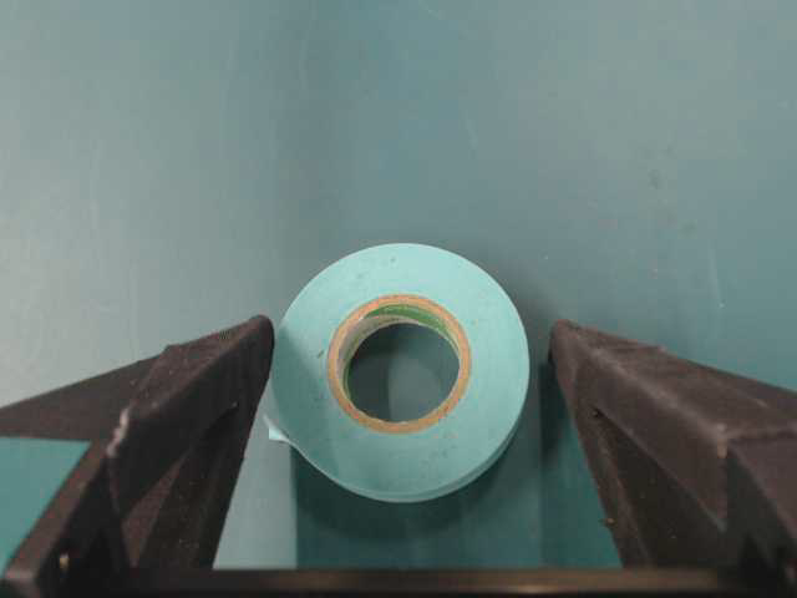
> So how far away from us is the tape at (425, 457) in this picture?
0.159 m.
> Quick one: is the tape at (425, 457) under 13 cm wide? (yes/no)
Yes.
